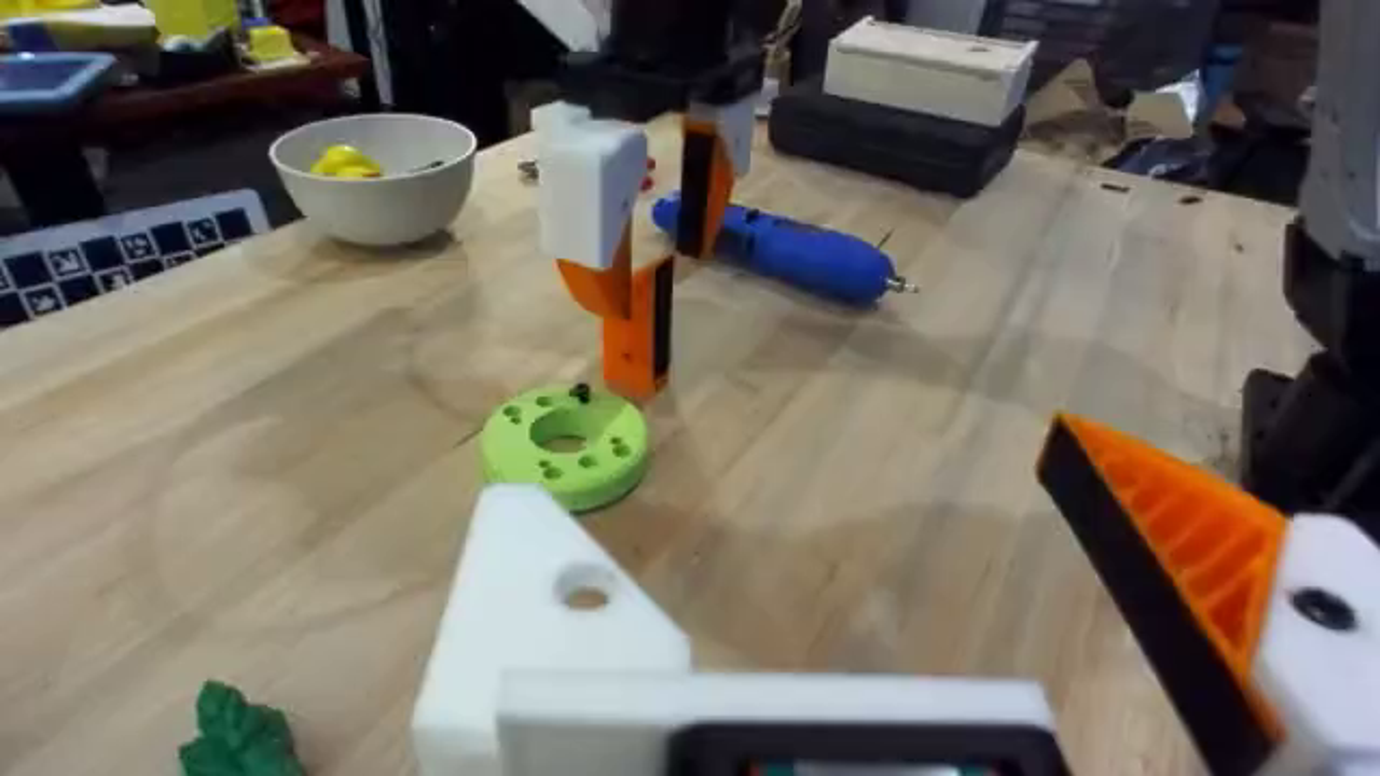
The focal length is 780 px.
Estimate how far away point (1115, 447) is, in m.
0.178
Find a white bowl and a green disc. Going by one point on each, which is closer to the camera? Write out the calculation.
White bowl: at (376, 212), depth: about 57.2 cm
Green disc: at (563, 442), depth: about 43.8 cm
Comparison: 43.8 < 57.2
Answer: green disc
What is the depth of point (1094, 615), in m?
0.362
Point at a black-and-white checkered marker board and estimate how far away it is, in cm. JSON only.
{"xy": [70, 261], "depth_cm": 130.6}
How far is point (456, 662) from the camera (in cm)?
12.0
